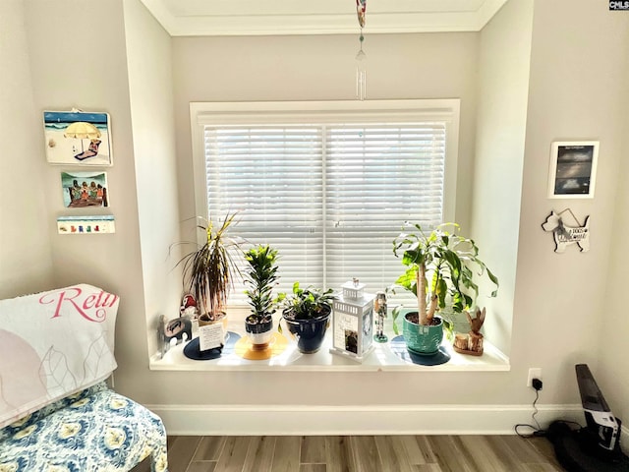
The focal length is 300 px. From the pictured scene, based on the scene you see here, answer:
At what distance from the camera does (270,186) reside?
84.3 inches

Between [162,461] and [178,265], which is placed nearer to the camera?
[162,461]

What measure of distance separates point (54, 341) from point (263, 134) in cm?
160

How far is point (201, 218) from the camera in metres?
2.15

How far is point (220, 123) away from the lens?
2.06m

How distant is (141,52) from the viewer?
163 centimetres

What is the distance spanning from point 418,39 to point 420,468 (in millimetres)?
2503

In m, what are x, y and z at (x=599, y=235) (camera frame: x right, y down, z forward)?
(1.53, 0.00, 1.64)

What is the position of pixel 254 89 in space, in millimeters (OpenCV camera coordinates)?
(-402, -971, 2021)

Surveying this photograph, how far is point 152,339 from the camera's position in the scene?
175 cm

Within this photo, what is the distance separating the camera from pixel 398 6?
1.80 metres

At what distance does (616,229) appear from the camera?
1.61 metres

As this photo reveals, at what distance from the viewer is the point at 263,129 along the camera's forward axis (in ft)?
6.84

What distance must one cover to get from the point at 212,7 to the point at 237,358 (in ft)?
6.86

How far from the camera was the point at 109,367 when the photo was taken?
1.45m

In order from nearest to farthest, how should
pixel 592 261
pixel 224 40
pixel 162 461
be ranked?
pixel 162 461, pixel 592 261, pixel 224 40

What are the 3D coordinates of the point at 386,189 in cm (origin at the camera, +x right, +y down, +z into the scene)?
(51, -33, 213)

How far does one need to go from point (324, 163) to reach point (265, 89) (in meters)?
0.62

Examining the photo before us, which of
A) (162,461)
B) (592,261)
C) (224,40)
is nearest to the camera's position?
(162,461)

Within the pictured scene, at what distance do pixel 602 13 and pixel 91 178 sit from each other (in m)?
2.70

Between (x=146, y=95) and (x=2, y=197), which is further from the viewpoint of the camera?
(x=146, y=95)

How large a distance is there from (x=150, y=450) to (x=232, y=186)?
5.02ft

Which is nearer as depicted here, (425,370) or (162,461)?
(162,461)
